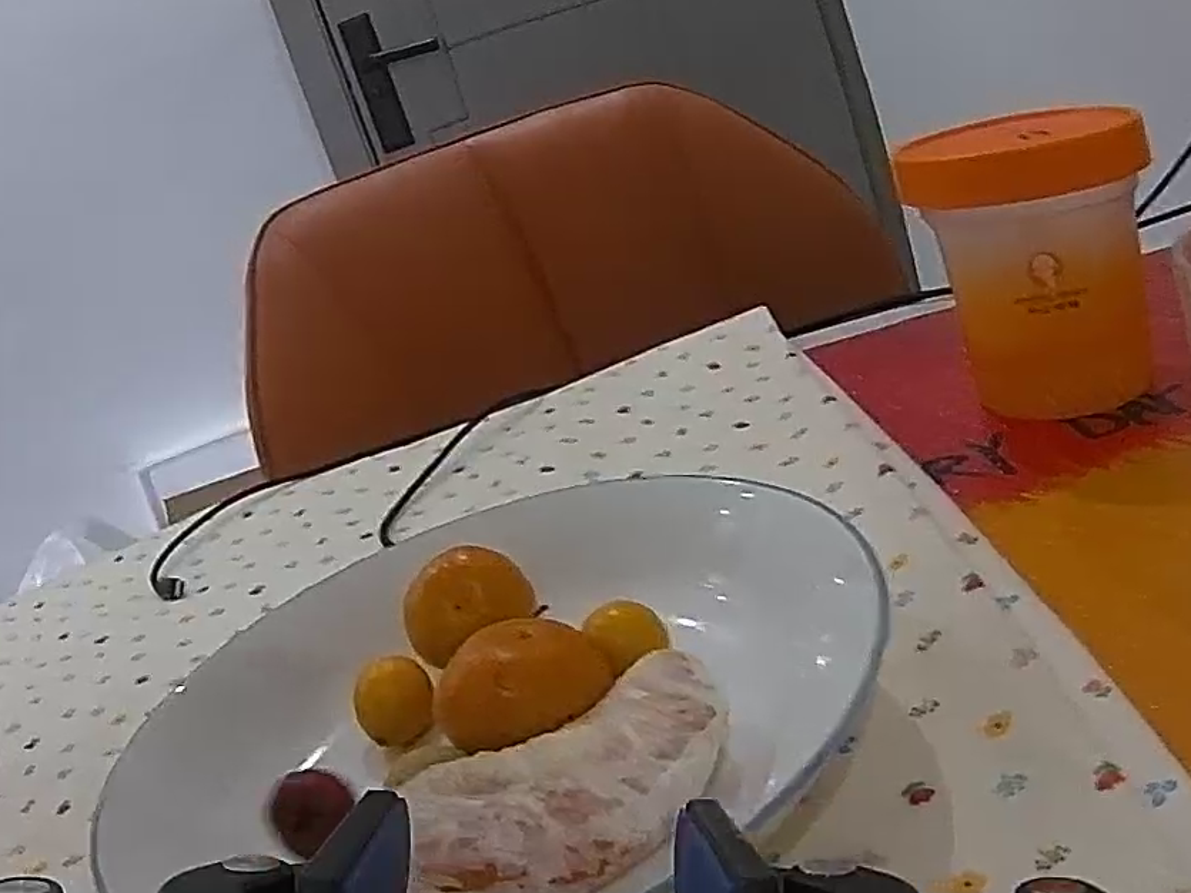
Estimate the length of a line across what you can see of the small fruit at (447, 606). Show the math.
True size ≈ 3.8 cm
Edges: (406, 630), (517, 566)
Size in pixels = √((517 − 406)² + (630 − 566)²) = 128 px
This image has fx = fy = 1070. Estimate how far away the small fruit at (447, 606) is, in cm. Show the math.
Distance from the camera = focal length × true size / size in pixels = 1070 × 3.8 / 128 = 31.8 cm
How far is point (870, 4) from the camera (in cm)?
144.5
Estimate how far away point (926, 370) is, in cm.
45.4
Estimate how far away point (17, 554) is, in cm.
187.7
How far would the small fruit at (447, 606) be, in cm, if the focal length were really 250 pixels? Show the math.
Distance from the camera = focal length × true size / size in pixels = 250 × 3.8 / 128 = 7.4 cm
